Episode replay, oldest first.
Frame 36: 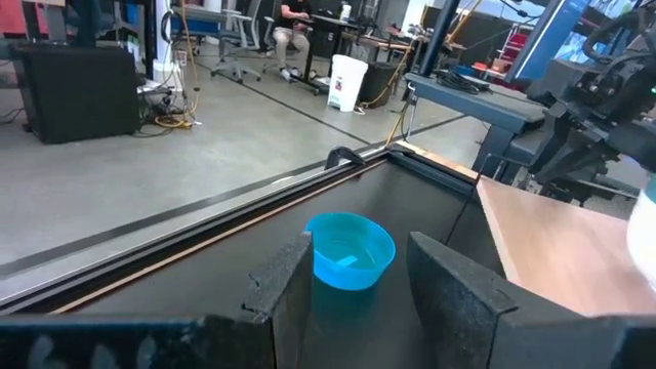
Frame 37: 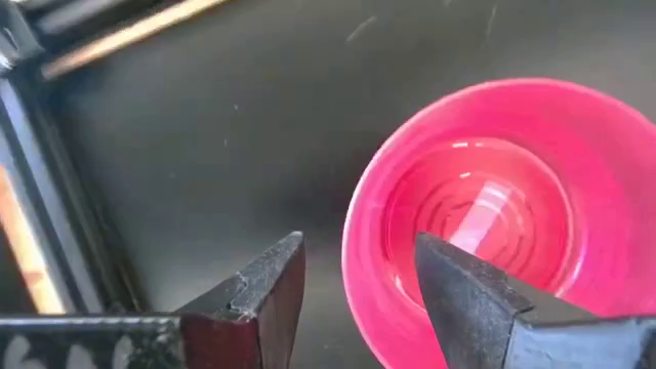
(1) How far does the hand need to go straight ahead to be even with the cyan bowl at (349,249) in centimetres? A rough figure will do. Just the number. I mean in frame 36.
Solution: 32
